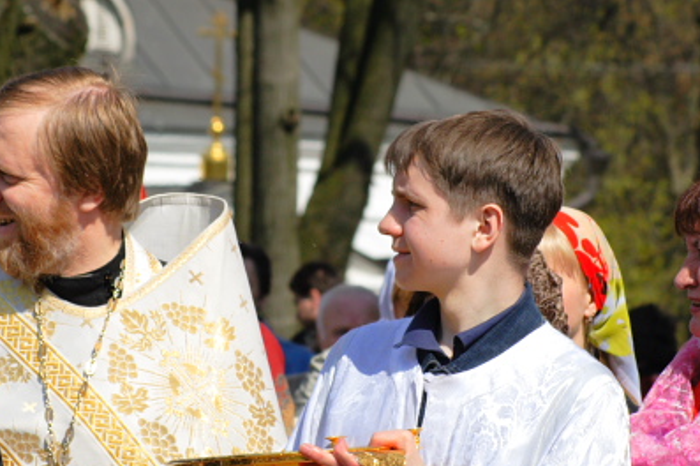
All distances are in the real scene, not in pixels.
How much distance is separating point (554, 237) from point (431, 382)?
2062 mm

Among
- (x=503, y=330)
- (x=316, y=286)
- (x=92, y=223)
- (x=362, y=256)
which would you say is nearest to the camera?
(x=503, y=330)

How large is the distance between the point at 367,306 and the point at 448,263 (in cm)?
929

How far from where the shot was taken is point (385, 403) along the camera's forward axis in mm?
6402

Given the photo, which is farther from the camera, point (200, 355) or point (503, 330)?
point (200, 355)

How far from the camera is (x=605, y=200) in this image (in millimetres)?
55634

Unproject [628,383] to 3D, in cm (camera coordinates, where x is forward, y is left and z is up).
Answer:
(937, -72, -39)

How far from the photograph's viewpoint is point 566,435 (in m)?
6.08

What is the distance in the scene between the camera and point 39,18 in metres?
21.0

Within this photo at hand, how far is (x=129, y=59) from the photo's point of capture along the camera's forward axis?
161ft

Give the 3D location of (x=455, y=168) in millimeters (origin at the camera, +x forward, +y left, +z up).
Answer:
(6328, -185, 112)

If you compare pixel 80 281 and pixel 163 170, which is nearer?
pixel 80 281

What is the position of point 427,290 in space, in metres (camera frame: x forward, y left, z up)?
(6.44, -0.14, -0.10)

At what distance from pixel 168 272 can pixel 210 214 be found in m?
0.46

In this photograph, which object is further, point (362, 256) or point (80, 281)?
point (362, 256)

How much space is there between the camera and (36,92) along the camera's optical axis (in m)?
7.57

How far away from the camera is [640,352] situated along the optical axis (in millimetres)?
11848

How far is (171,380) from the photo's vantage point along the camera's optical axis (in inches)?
310

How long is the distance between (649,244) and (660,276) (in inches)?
40.0

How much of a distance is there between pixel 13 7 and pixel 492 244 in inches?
581

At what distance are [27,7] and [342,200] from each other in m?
3.39

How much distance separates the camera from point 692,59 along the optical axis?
164 ft

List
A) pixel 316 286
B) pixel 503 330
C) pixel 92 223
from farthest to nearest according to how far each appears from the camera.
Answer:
pixel 316 286 > pixel 92 223 > pixel 503 330
